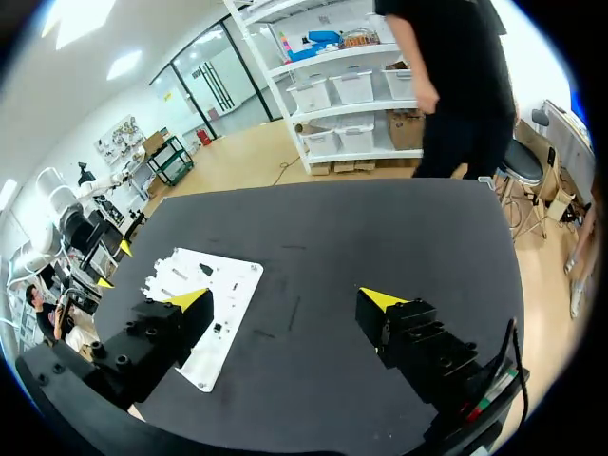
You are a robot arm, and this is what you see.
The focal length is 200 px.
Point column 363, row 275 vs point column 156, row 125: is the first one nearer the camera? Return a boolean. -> True
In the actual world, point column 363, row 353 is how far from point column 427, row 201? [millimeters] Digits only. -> 282
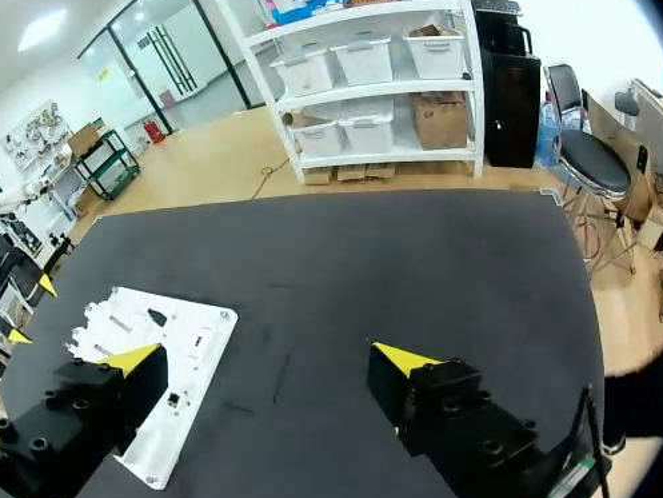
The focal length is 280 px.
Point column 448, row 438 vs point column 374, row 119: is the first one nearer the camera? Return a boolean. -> True
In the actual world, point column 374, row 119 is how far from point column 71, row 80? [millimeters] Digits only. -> 4021
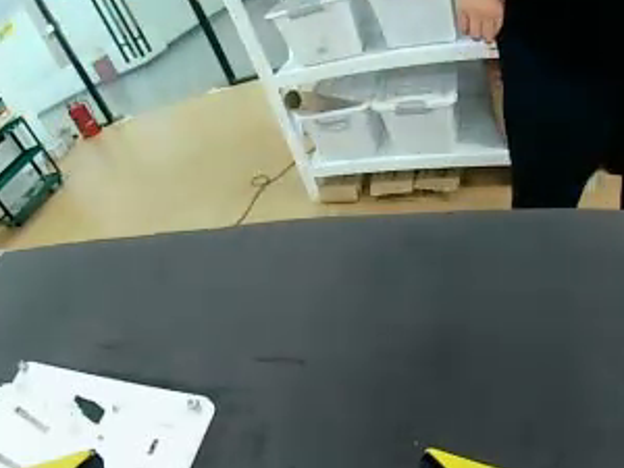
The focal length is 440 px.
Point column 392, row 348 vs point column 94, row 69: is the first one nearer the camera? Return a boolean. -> True
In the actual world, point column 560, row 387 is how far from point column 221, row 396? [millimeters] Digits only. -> 263
